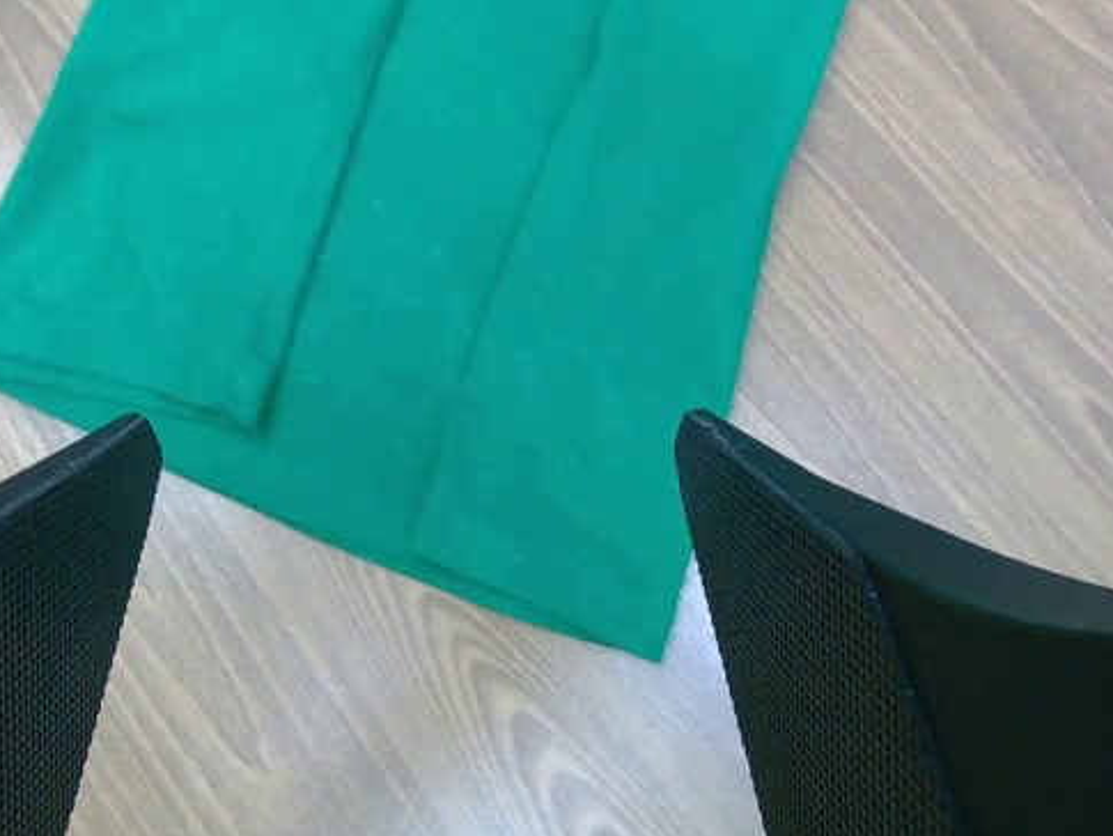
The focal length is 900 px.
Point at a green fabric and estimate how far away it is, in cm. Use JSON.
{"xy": [391, 194], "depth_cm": 31.9}
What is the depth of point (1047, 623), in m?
0.063
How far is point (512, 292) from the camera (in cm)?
30.9
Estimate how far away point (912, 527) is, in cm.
9.5
